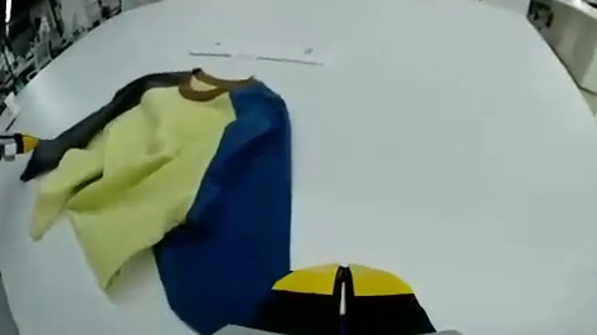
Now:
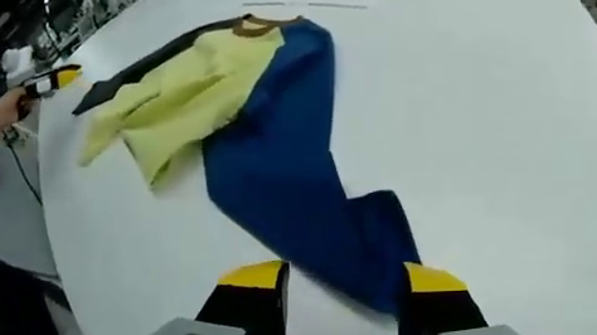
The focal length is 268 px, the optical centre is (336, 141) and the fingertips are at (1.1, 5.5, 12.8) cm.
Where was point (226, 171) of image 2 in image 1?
[182, 281]
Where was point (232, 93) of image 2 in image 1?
[179, 191]
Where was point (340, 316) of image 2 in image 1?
out of view
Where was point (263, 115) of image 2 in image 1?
[217, 215]
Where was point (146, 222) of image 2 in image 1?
[108, 328]
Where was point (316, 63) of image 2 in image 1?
[271, 141]
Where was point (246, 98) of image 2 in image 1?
[194, 198]
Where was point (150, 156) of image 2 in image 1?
[100, 258]
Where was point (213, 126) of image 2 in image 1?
[163, 230]
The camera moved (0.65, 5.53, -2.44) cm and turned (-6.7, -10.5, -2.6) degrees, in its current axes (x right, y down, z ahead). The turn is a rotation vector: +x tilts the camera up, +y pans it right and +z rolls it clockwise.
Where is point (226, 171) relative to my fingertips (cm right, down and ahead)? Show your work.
In image 1: (182, 281)
Lens distortion: too large to triangulate
Estimated depth ≈ 21.0 cm
Right of the camera ≈ -9.3 cm
Down from the camera ≈ 2.5 cm
Offset = (right, down, depth) − fingertips = (-9.3, 2.5, 21.0) − (1.1, 5.5, 12.8) = (-10.4, -3.0, 8.2) cm
Between the fingers? no
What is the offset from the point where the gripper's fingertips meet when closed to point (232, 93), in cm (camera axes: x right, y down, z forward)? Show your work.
In image 1: (179, 191)
Lens distortion: too large to triangulate
Estimated depth ≈ 25.1 cm
Right of the camera ≈ -10.4 cm
Down from the camera ≈ -4.8 cm
Offset = (right, down, depth) − fingertips = (-10.4, -4.8, 25.1) − (1.1, 5.5, 12.8) = (-11.5, -10.3, 12.3) cm
Between the fingers? no
